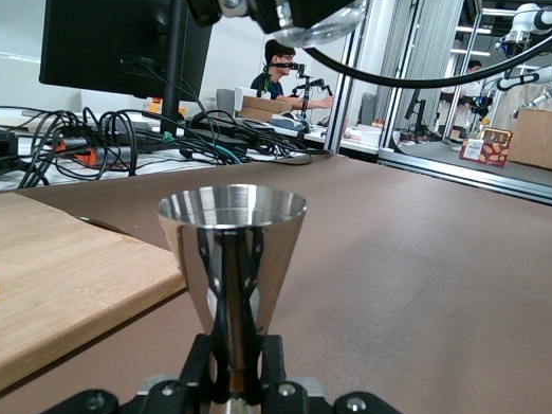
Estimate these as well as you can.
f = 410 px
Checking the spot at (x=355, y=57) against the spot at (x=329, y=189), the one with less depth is the spot at (x=329, y=189).
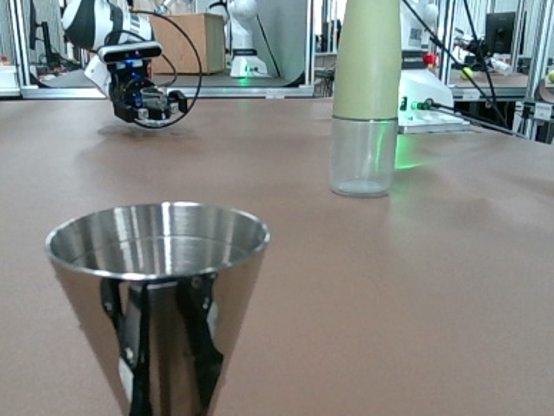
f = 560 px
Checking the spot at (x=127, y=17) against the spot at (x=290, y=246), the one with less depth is the spot at (x=290, y=246).
